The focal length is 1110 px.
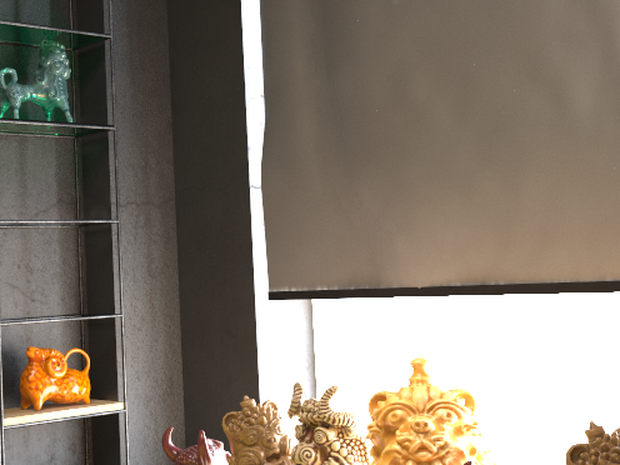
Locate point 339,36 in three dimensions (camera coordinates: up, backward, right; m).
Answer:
(0.64, -3.59, 0.10)

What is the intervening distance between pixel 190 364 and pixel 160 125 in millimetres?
916

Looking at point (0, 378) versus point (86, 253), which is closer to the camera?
point (0, 378)

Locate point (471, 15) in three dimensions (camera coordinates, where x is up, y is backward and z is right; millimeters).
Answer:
(633, -3223, 472)

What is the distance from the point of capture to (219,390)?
406 cm

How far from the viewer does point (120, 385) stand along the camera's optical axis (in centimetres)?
402

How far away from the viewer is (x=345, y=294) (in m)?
3.60

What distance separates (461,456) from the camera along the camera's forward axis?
2500 mm

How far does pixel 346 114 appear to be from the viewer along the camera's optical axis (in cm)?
357

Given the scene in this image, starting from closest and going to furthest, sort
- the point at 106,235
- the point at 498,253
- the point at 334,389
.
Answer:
the point at 334,389
the point at 498,253
the point at 106,235

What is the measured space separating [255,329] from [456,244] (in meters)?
0.95

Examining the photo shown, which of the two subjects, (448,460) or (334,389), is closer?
(448,460)

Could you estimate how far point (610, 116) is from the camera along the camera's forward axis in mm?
2902

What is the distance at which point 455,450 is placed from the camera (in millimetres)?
2492

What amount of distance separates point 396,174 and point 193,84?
1112 millimetres

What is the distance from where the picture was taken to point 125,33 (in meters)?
4.12

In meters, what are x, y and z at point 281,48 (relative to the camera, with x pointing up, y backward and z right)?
(0.64, -3.81, -0.10)

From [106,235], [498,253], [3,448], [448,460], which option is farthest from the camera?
[106,235]

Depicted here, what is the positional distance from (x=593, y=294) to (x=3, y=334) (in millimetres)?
2024

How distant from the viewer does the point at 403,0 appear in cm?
339

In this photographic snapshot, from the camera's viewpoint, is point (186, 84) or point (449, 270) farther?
point (186, 84)

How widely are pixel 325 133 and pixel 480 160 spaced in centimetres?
66

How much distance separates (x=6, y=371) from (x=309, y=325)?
3.60ft
